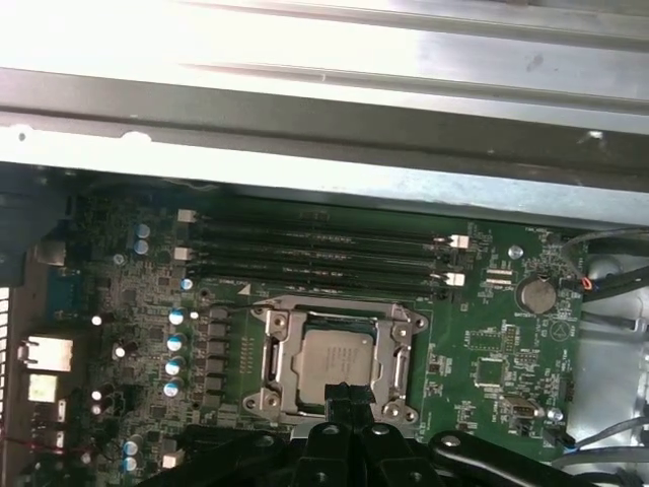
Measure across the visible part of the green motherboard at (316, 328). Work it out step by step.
Actual size ≈ 28.7 cm
Edges: (99, 341), (579, 313)
Size in pixels = sqrt((579 - 99)^2 + (341 - 313)^2) = 481 px
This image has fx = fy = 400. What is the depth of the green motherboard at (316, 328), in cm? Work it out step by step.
Depth = focal length * actual size / size in pixels = 400 * 28.7 / 481 = 23.9 cm
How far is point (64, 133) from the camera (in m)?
0.082
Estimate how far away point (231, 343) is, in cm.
23.5
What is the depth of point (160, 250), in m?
0.232
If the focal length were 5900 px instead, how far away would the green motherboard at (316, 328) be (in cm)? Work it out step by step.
Depth = focal length * actual size / size in pixels = 5900 * 28.7 / 481 = 352.0 cm
